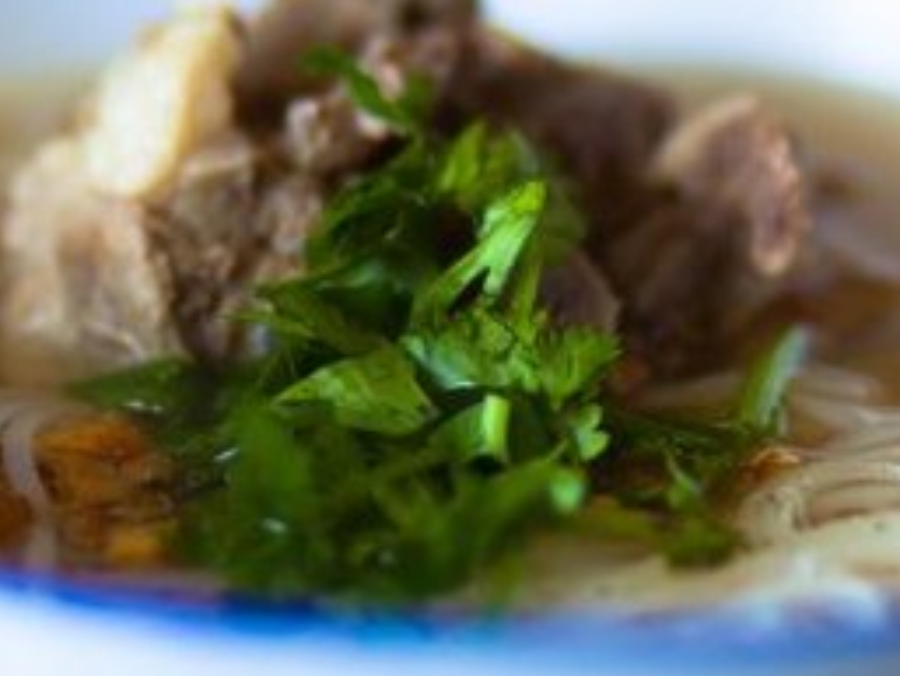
what depth is the green herb garnish at [432, 390] at
Give it in centimeters. Leave out the unit. 37.3
Tell me the distance between the green herb garnish at [432, 390] and the point at [113, 250]. Give it in centimeters. Leave out the unit. 4.6
Compute the depth of the point at [113, 250] in camera coordinates. Give it in centimeters. Leave out the unit. 41.1
Compare the braised meat piece at [285, 141] with the point at [397, 586]: which one is closer to the camera? point at [397, 586]
Calculate the distance from the braised meat piece at [285, 141] to the point at [50, 443]. Give it in centimeters. Leave out the unit. 3.6
Give an estimate of the distance between the point at [397, 383] and the point at [397, 586]. Give it in centimeters. Leave out the unit. 2.7
What depth does the camera see the point at [50, 443] at? Give it in centimeters. Leave out the unit. 39.5
